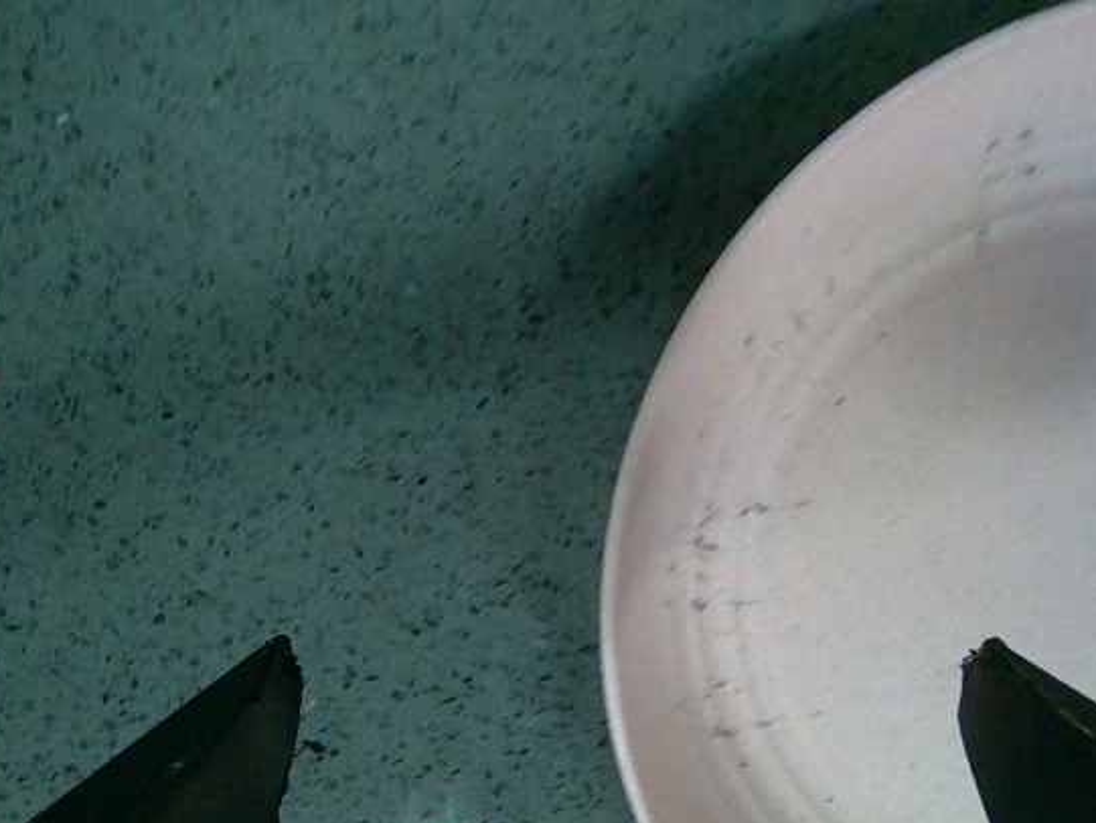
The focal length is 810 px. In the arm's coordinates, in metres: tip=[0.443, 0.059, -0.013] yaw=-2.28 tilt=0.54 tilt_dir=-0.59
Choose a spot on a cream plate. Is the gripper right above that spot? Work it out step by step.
Cream plate: pixel (918, 436)
Going straight down, the gripper lands at: (619, 617)
Gap right in the picture: about 0.064 m
Gap up in the picture: about 0.036 m
Picture right, in the arm's axes = (cos(yaw), sin(yaw)) = (cos(-2.28), sin(-2.28)) = (-0.651, -0.759)
Picture up, in the arm's axes = (-sin(yaw), cos(yaw)) = (0.759, -0.651)
Move = gap right * picture right + gap up * picture up = 0.064 * (-0.651, -0.759) + 0.036 * (0.759, -0.651) = (-0.014, -0.072) m
Target = tip + move = (0.443, 0.059) + (-0.014, -0.072) = (0.429, -0.013) m
Length of the move = sqrt((-0.014)^2 + (-0.072)^2) = 0.073 m
Lined up (within 0.02 m)? 0.073 >= 0.02, so no
